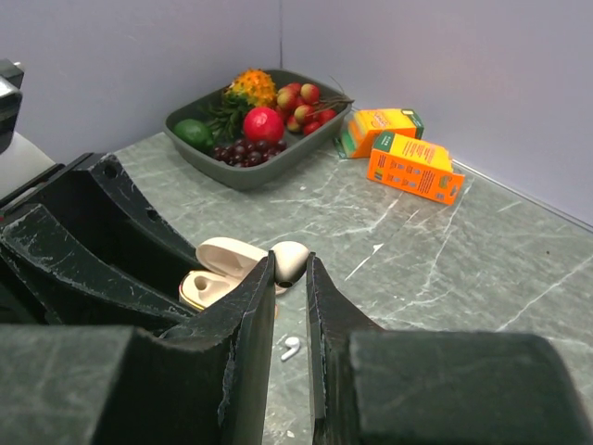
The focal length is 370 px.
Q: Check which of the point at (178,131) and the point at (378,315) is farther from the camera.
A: the point at (178,131)
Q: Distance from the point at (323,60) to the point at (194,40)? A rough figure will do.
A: roughly 30 centimeters
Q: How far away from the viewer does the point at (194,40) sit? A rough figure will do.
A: roughly 75 centimeters
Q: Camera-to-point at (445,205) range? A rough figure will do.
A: roughly 65 centimeters
